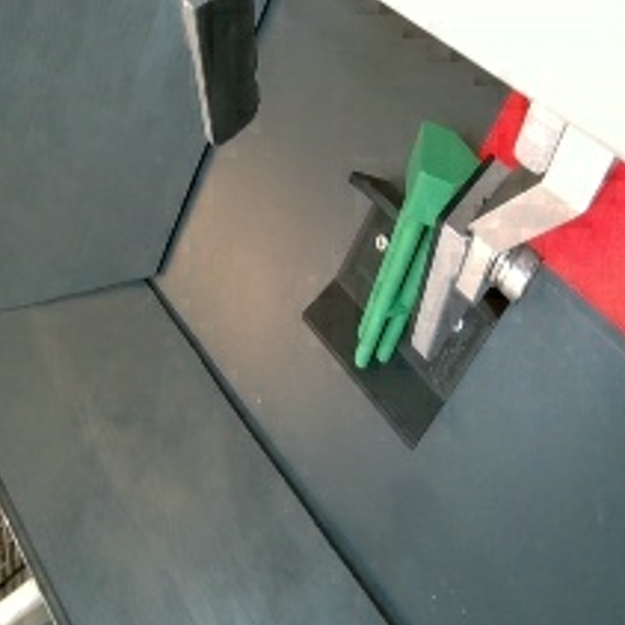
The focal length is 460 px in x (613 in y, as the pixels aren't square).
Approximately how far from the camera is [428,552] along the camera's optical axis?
0.394 meters

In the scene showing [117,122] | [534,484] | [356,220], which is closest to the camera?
[534,484]

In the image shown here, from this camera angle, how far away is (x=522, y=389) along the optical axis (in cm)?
34.8

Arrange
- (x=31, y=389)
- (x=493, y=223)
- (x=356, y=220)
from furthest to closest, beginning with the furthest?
(x=31, y=389) → (x=356, y=220) → (x=493, y=223)

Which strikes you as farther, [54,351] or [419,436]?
[54,351]

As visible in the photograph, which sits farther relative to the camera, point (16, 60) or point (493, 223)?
point (16, 60)

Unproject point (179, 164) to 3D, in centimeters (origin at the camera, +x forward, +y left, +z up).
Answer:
(46.0, 13.5, 11.2)

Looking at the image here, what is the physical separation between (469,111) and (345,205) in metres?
0.114

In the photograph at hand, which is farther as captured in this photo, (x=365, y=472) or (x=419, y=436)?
(x=365, y=472)

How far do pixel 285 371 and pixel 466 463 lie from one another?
171mm

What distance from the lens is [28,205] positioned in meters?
0.457

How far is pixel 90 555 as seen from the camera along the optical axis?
0.414 metres

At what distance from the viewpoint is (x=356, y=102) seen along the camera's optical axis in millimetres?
388

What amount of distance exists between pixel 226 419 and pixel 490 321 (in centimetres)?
27.4

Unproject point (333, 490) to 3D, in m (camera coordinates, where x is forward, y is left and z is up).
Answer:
(0.431, -0.019, -0.123)

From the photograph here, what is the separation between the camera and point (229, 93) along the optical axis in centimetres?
14.7

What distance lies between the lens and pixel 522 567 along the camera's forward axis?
0.359 m

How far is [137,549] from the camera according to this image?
0.417 m

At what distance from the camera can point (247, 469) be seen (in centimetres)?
44.6

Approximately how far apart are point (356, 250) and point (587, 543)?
23.5 centimetres

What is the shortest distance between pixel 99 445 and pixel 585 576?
0.423m

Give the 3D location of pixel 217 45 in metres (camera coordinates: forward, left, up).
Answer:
(0.135, 0.028, 0.060)

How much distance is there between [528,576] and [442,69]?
29.8cm
